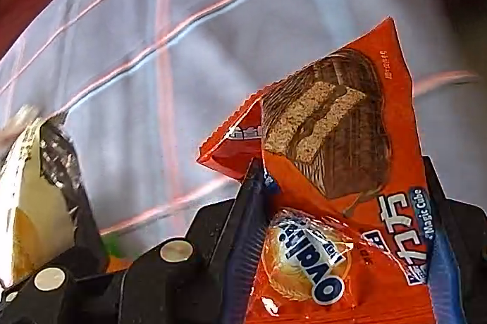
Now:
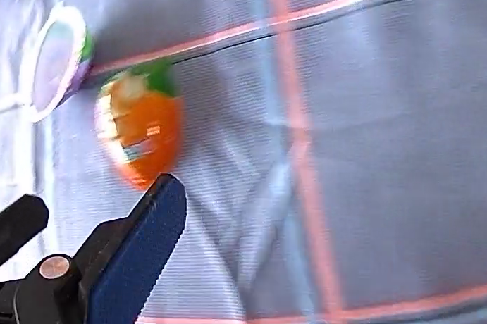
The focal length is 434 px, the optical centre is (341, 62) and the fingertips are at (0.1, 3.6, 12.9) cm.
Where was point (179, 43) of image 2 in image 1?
[122, 221]
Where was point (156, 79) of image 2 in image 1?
[112, 247]
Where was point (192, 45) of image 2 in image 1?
[129, 222]
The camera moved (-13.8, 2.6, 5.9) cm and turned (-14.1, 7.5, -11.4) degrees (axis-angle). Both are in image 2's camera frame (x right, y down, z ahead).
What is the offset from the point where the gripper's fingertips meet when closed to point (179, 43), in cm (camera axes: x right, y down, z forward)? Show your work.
Same point in image 1: (122, 221)
Lens distortion: too large to triangulate
Estimated depth: about 23.3 cm
Right of the camera: about -9.1 cm
Down from the camera: about -1.1 cm
Offset = (right, down, depth) - fingertips = (-9.1, -1.1, 23.3) - (0.1, 3.6, 12.9) = (-9.2, -4.7, 10.4) cm
Would closing now pinch that exact spot? no
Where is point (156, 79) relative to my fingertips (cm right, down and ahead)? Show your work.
Same point in image 1: (112, 247)
Lens distortion: too large to triangulate
Estimated depth: about 21.8 cm
Right of the camera: about -9.9 cm
Down from the camera: about 0.9 cm
Offset = (right, down, depth) - fingertips = (-9.9, 0.9, 21.8) - (0.1, 3.6, 12.9) = (-10.0, -2.7, 8.9) cm
Would closing now pinch that exact spot? no
